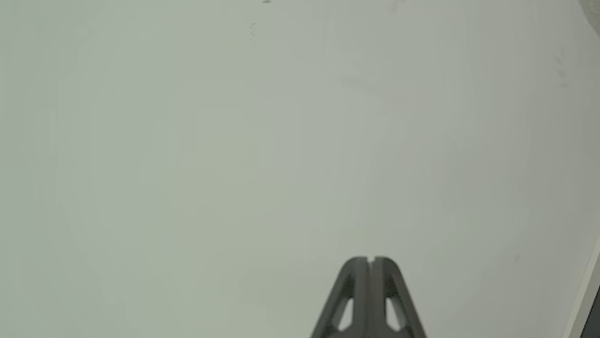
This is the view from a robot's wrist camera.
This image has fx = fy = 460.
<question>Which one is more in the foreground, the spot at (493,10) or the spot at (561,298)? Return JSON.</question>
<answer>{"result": "spot at (493,10)"}</answer>
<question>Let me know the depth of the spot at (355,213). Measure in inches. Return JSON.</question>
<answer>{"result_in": 26.3}</answer>
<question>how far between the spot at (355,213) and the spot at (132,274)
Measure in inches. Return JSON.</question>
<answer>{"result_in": 14.2}</answer>
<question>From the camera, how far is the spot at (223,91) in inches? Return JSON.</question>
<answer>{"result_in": 25.1}</answer>
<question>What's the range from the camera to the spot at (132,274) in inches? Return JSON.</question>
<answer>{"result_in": 28.9}</answer>
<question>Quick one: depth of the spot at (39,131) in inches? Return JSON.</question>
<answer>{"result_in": 26.6}</answer>
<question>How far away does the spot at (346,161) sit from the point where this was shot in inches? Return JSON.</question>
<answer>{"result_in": 25.5}</answer>
